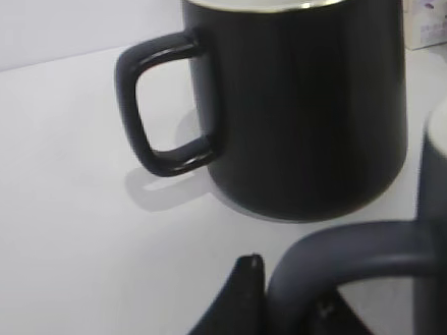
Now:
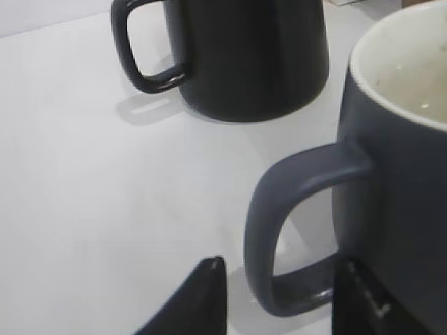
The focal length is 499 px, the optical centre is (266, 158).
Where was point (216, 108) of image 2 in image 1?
[252, 197]
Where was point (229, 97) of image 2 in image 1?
[271, 186]
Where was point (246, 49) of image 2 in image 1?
[299, 127]
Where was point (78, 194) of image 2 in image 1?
[56, 322]
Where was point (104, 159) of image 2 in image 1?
[99, 262]
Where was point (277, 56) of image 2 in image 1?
[341, 137]
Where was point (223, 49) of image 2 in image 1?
[266, 126]
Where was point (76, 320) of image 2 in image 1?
out of view
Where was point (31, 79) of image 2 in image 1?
[34, 130]
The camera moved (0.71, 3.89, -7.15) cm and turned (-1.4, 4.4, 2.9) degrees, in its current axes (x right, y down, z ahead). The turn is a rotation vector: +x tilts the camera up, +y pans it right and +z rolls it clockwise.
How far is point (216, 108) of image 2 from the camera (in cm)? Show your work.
In image 1: (252, 197)
Lens distortion: small
Without the rotation = (252, 197) rotated by (1.4, -4.4, -2.9) degrees = (215, 187)
Parallax in y = 187 − 108 = 79 px
Pixels from centre = 187 − 158 = 29 px
Depth = (focal length × move down − pixels from centre × move ahead) / parallax = (499 × 3.89 − 29 × (-7.15)) / 79 = (1941.11 − (-207.35)) / 79 = 2148.46 / 79 = 27.2 cm
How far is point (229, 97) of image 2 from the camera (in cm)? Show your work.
In image 1: (271, 186)
Lens distortion: small
Without the rotation = (271, 186) rotated by (1.4, -4.4, -2.9) degrees = (234, 175)
Parallax in y = 175 − 97 = 78 px
Pixels from centre = 175 − 158 = 17 px
Depth = (focal length × move down − pixels from centre × move ahead) / parallax = (499 × 3.89 − 17 × (-7.15)) / 78 = (1941.11 − (-121.55)) / 78 = 2062.66 / 78 = 26.4 cm
